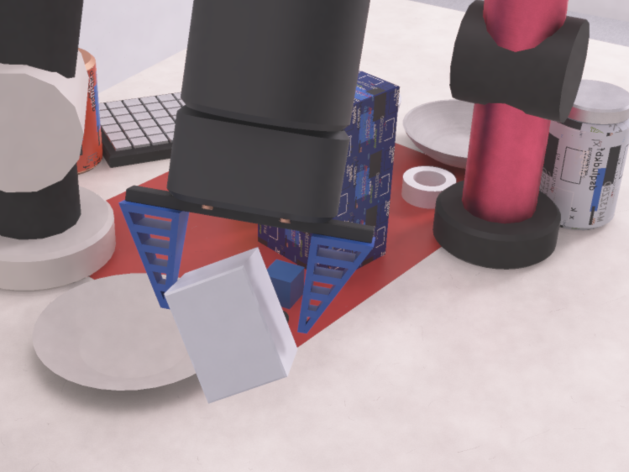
Input: What's the depth to the plate at column 112, row 336?
Options: 386 millimetres | 804 millimetres
Output: 804 millimetres
Input: Distance of the block at column 233, row 325 from the lens?
Options: 982 millimetres | 1448 millimetres | 665 millimetres | 451 millimetres
Output: 451 millimetres
Input: what is distance between the block at column 233, row 325 and the jar at column 589, row 155
Options: 1633 millimetres | 962 millimetres | 566 millimetres | 2774 millimetres
Output: 566 millimetres
Input: How far off is the jar at column 589, row 155 from whoever took this picture?
Options: 932 millimetres | 488 millimetres | 3389 millimetres | 1777 millimetres
Output: 932 millimetres
Input: So how far away from us is point column 615, row 397 in this picture?
Options: 223 millimetres | 120 millimetres | 414 millimetres | 771 millimetres
Output: 771 millimetres
